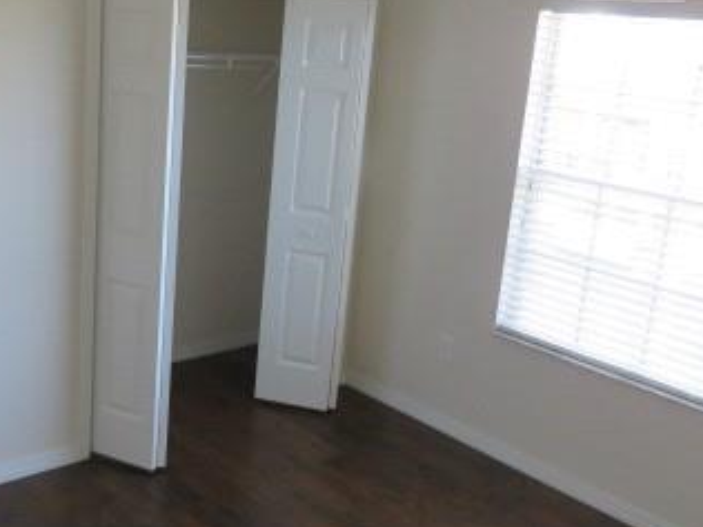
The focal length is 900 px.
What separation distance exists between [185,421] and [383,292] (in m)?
1.24

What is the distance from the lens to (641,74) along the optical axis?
3717mm

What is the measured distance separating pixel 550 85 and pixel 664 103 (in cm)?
51

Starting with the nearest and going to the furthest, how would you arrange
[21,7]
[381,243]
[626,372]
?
[21,7] → [626,372] → [381,243]

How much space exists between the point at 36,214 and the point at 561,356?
2.35m

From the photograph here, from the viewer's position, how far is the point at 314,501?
3.85 m

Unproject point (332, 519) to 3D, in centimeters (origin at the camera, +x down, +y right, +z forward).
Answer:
(105, -9, 374)

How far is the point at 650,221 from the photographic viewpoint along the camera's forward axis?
3780mm

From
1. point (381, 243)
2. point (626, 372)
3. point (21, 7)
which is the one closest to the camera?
point (21, 7)

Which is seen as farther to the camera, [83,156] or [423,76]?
[423,76]

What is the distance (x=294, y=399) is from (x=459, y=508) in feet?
3.69

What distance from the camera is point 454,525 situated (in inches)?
150

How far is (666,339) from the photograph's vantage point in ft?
12.4

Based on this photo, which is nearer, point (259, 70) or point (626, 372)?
point (626, 372)

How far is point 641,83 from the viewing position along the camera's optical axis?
3726 mm

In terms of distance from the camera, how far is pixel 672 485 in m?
3.82

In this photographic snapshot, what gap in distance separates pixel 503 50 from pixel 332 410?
200 cm

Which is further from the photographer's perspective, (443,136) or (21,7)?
(443,136)

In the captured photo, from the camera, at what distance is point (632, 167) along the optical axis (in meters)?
3.81

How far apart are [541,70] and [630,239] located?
2.71ft

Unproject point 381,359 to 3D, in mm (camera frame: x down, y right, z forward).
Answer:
(512, 152, 4888)

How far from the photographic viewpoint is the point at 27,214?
3467 mm

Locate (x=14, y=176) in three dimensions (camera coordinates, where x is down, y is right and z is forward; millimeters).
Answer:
(-339, -1316, 3384)
